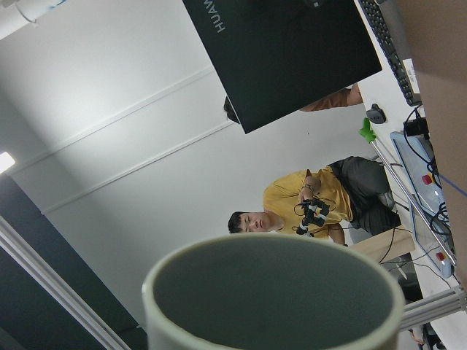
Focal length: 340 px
**Question:** Give me the depth of the surface at (156, 213). A rough figure will do.
**Answer:** Around 3.0 metres

**Question:** For my depth test, please say which of the surface at (137, 230) and the surface at (292, 14) is the farther object.
**Answer:** The surface at (137, 230)

**Question:** Which sits further from the lens, the surface at (299, 178) or the surface at (236, 160)?
**Answer:** The surface at (236, 160)

**Question:** Is the camera more than 2 metres away from the surface at (181, 222)? (Y/N)
**Answer:** Y

